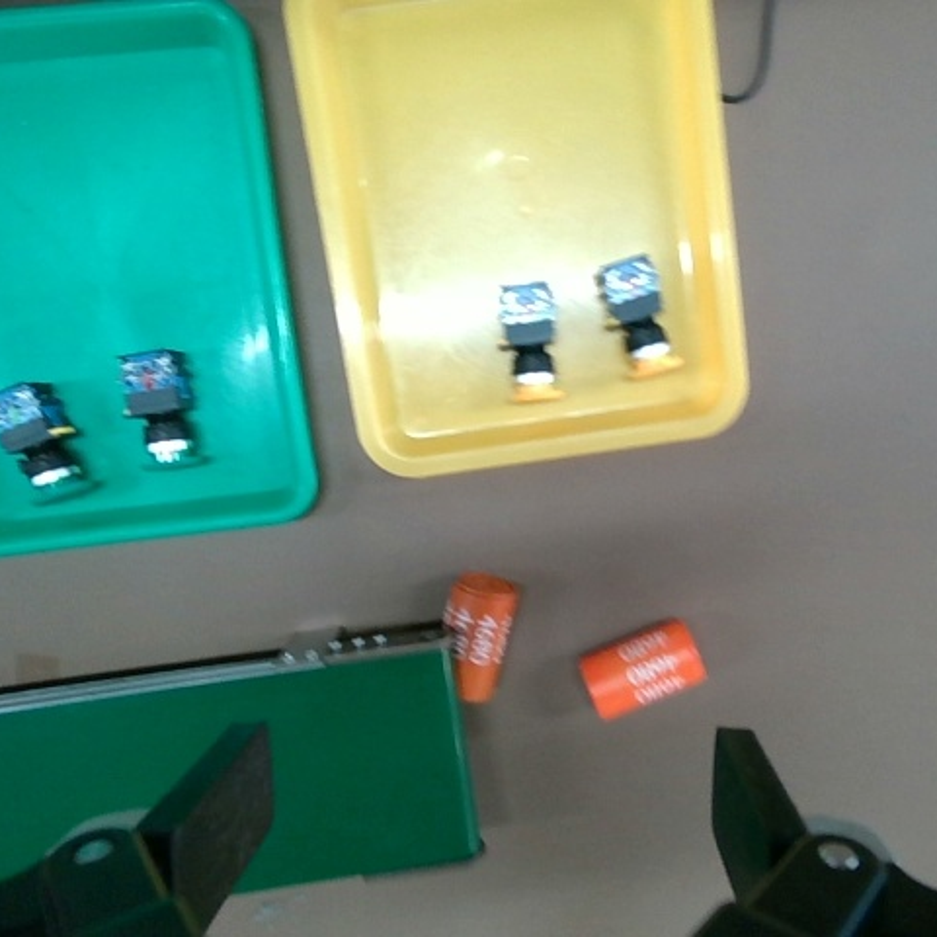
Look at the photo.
**Align with the yellow tray at (498, 141): left or right?**
It's left for the yellow tray at (498, 141).

**Along the line the hand is pointing, how far ahead of the fingertips does the yellow tray at (498, 141) lie? A rough figure will do.**
About 0.38 m, forward only.

**In this wrist-cam shot, should you move up or down to point straight at the yellow tray at (498, 141)?**
Head up to aim at the yellow tray at (498, 141).

